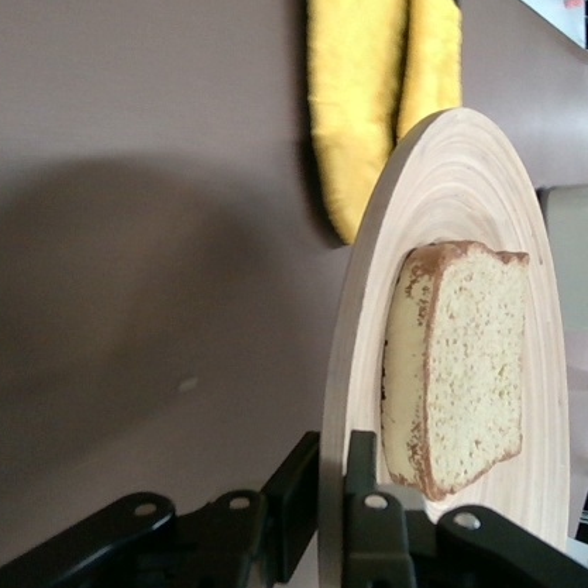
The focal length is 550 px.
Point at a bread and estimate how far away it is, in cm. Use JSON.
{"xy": [468, 354], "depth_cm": 21.6}
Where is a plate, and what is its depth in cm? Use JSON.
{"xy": [463, 202], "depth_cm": 23.2}
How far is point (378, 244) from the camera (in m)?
0.162
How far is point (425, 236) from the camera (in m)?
0.212
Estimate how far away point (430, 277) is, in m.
0.194
